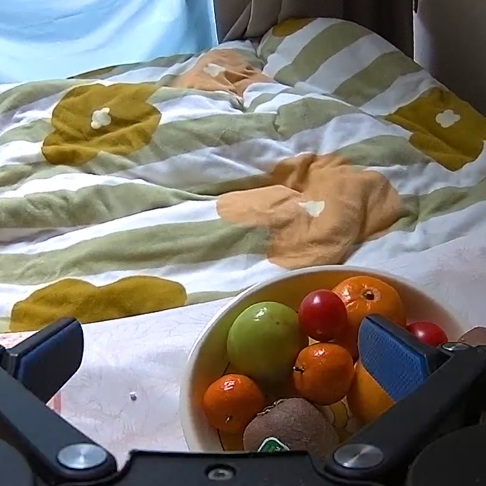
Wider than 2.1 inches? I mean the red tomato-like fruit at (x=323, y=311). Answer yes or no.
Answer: No
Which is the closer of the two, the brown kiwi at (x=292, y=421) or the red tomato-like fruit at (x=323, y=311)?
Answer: brown kiwi
